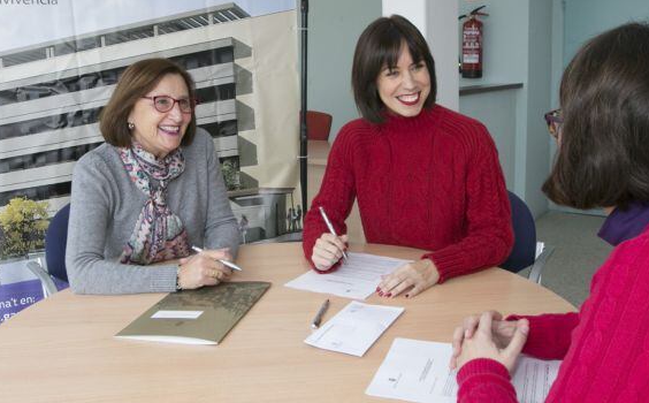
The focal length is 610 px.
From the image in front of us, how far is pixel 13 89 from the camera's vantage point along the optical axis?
2757mm

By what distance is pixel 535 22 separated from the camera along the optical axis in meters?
4.53

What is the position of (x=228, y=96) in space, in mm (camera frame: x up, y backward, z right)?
(514, -3001, -458)

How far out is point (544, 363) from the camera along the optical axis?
108 centimetres

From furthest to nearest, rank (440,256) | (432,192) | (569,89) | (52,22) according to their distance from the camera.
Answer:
(52,22)
(432,192)
(440,256)
(569,89)

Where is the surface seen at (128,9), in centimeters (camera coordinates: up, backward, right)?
(87, -283, -88)

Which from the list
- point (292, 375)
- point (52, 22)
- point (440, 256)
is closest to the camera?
point (292, 375)

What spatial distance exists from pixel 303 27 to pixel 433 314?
2090 millimetres

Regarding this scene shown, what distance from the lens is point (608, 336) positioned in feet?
2.22

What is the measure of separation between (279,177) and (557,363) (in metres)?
2.18

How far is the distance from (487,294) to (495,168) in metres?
0.52

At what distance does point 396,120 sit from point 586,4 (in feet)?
11.8

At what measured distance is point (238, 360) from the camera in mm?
1163

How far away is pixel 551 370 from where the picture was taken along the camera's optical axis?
1.06 meters

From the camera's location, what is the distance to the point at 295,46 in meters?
3.04

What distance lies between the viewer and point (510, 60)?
4575 millimetres

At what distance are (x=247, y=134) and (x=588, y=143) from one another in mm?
2386

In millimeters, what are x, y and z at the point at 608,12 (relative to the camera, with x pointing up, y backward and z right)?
(1488, -4580, 2231)

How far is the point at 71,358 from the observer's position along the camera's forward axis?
4.01 ft

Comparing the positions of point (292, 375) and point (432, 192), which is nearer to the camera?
point (292, 375)

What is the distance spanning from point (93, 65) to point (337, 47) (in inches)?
123

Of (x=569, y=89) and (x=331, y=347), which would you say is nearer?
(x=569, y=89)

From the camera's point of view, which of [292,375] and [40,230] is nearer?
[292,375]
